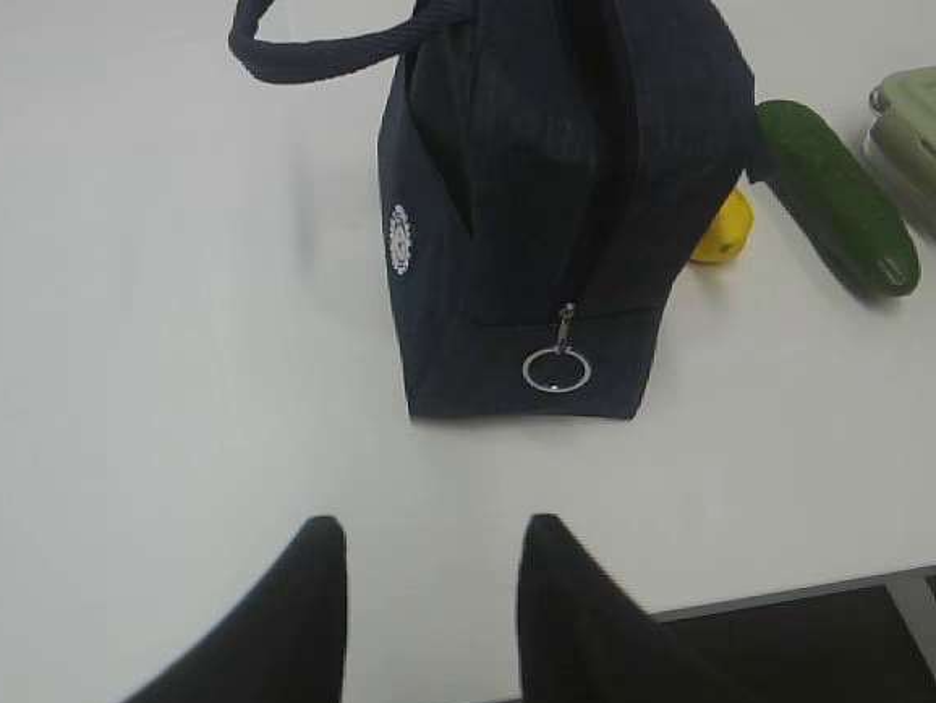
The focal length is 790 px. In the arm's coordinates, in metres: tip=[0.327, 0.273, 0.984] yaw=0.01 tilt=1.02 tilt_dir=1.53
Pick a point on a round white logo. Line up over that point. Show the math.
Round white logo: at (402, 243)
Spot straight below the gripper: below the picture
Error right in the picture ≈ 0.000 m
Error up in the picture ≈ 0.248 m
Picture right, in the arm's axes = (cos(yaw), sin(yaw)) = (cos(0.01), sin(0.01)) = (1.000, 0.010)
Picture up, in the arm's axes = (-sin(yaw), cos(yaw)) = (-0.010, 1.000)
Move = error right × picture right + error up × picture up = 0.000 × (1.000, 0.010) + 0.248 × (-0.010, 1.000) = (-0.002, 0.248) m
Goal = tip + move = (0.327, 0.273) + (-0.002, 0.248) = (0.325, 0.521) m
Distance to move = √((-0.002)² + 0.248²) = 0.248 m
Lined up before moving (within 0.02 m)? 0.248 ≥ 0.02, so no
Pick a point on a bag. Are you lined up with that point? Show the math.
Bag: at (567, 141)
Spot straight below the gripper: below the picture
Error right in the picture ≈ 0.057 m
Error up in the picture ≈ 0.197 m
Picture right, in the arm's axes = (cos(yaw), sin(yaw)) = (cos(0.01), sin(0.01)) = (1.000, 0.010)
Picture up, in the arm's axes = (-sin(yaw), cos(yaw)) = (-0.010, 1.000)
Move = error right × picture right + error up × picture up = 0.057 × (1.000, 0.010) + 0.197 × (-0.010, 1.000) = (0.055, 0.198) m
Goal = tip + move = (0.327, 0.273) + (0.055, 0.198) = (0.382, 0.471) m
Distance to move = √(0.055² + 0.198²) = 0.205 m
Lined up (within 0.02 m)? 0.205 ≥ 0.02, so no
